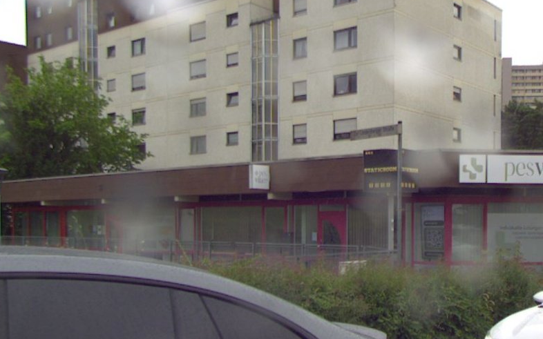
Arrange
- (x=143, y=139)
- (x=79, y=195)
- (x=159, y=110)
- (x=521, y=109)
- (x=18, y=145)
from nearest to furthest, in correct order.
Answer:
(x=79, y=195) → (x=18, y=145) → (x=143, y=139) → (x=159, y=110) → (x=521, y=109)

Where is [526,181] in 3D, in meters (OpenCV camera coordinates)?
(7.66, 0.36, 20.21)

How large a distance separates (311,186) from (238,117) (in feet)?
86.7

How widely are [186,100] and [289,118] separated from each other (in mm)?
10566

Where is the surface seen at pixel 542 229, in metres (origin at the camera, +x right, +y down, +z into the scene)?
(8.63, 1.81, 21.25)

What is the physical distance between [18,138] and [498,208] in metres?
28.5

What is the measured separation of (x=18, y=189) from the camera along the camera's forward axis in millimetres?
36359

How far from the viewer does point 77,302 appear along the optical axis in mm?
2312

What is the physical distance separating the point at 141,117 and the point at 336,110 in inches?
779

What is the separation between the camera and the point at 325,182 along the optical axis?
905 inches

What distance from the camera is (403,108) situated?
41.3m

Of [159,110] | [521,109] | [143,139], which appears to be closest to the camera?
[143,139]

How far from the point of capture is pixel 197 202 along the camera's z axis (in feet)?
95.0

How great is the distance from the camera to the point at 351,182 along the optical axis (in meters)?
22.3

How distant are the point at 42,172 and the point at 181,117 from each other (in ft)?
50.1

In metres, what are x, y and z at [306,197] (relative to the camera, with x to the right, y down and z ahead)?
(1.30, 0.99, 25.00)

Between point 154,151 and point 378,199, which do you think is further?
point 154,151

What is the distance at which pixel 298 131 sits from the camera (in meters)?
45.6

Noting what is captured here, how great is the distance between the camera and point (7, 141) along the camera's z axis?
39107 millimetres

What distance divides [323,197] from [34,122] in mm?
21408

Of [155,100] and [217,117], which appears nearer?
[217,117]

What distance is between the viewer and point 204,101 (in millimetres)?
52044

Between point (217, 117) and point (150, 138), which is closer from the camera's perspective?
point (217, 117)
